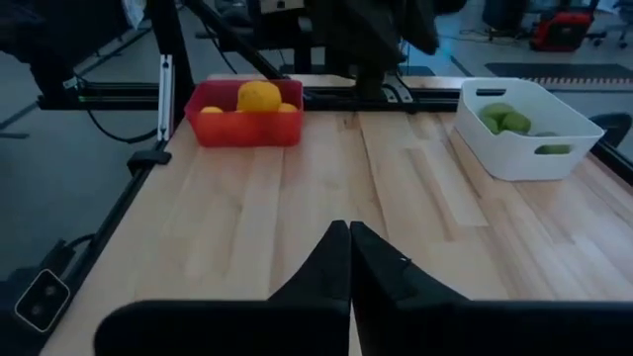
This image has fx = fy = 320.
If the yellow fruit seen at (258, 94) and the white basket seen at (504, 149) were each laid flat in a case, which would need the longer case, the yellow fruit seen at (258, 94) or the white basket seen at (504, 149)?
the white basket
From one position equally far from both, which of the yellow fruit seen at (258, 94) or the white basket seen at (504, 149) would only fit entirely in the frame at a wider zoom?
the white basket
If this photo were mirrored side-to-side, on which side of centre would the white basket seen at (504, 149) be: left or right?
left
